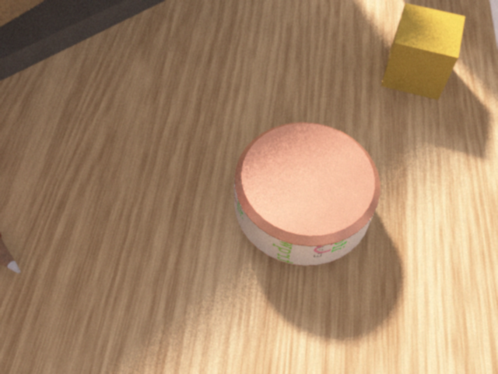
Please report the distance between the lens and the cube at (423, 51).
Approx. 14.3 inches.
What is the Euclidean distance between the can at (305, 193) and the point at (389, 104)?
Approx. 4.9 inches.
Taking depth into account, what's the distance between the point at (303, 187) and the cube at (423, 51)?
Approx. 5.3 inches.
